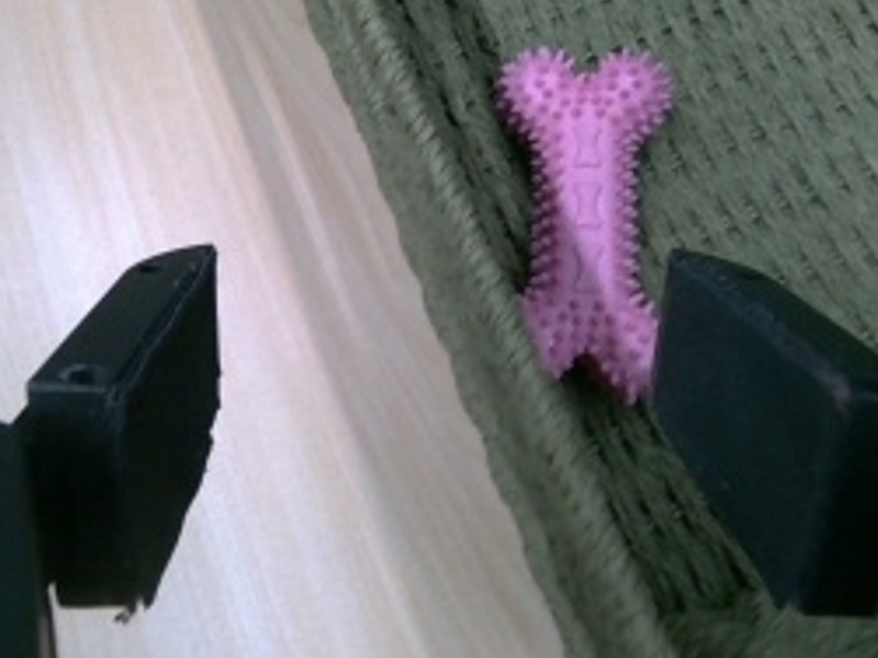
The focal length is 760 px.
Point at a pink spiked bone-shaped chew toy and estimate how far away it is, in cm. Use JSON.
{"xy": [589, 117], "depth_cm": 24.8}
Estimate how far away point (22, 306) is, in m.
0.289
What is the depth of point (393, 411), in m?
0.263
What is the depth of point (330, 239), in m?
0.282
